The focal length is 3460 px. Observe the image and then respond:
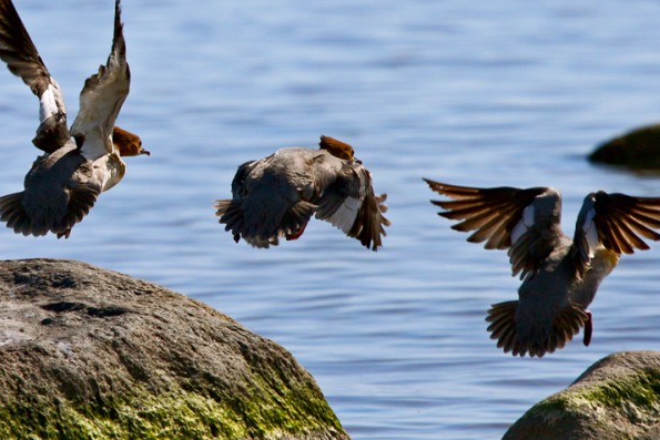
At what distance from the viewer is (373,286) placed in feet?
80.2

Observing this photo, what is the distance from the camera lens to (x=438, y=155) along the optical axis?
33.0 m

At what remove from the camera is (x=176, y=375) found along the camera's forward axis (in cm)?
1385

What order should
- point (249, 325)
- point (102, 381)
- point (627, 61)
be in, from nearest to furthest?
point (102, 381)
point (249, 325)
point (627, 61)

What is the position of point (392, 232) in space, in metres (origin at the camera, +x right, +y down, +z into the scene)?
(0.50, 0.10, 27.93)

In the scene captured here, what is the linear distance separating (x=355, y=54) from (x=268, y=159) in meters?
30.0

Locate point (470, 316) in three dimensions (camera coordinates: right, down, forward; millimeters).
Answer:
(929, 636, 22776)

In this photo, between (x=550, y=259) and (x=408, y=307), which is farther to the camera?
(x=408, y=307)

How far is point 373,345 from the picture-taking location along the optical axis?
2139cm

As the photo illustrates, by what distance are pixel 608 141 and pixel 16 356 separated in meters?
21.1

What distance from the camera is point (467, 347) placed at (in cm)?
2140

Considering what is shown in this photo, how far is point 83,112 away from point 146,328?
2098 millimetres

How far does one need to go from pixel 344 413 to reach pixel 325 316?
4116 mm

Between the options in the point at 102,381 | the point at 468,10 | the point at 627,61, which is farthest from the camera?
the point at 468,10

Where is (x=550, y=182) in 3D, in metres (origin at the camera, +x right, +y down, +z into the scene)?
(2.00, -0.34, 31.26)

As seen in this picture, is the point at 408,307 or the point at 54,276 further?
the point at 408,307

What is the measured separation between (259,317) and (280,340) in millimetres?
1173

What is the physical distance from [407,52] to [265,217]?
31.0 meters

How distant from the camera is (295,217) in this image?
14.9 meters

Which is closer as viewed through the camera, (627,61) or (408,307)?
(408,307)

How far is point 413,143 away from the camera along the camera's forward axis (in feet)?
112

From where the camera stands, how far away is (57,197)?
607 inches

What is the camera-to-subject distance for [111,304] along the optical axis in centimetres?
1411
